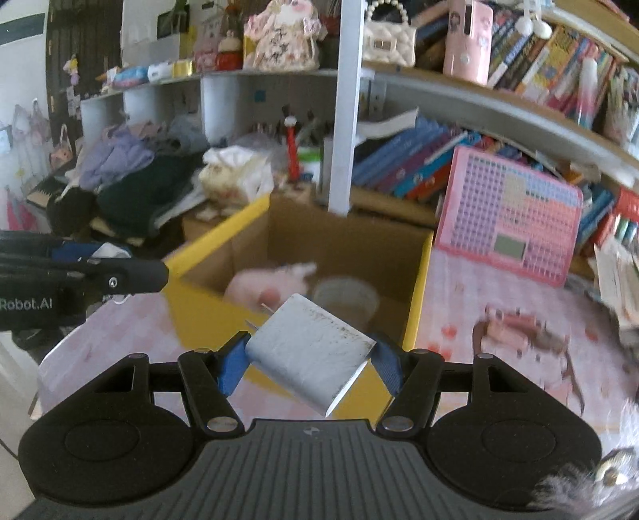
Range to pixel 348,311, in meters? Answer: Around 0.362 meters.
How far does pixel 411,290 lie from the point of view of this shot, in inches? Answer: Around 15.7 inches.
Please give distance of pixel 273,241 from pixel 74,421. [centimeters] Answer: Around 41.4 centimeters.
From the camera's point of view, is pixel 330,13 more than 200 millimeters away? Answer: Yes.
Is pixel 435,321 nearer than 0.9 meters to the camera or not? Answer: Yes.
